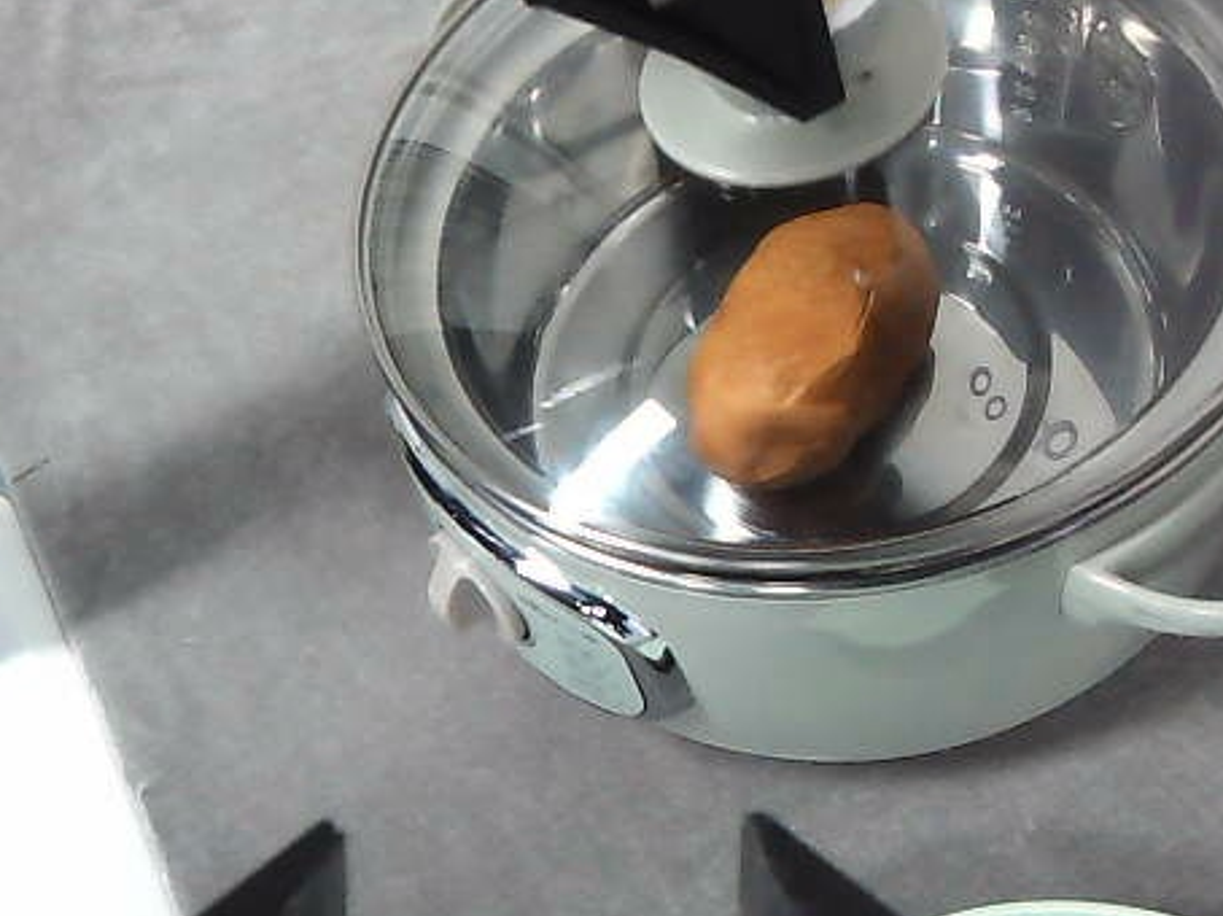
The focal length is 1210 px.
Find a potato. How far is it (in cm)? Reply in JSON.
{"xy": [812, 348], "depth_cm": 33.0}
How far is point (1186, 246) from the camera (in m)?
0.325
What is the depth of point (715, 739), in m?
0.352
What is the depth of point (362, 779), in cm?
42.1
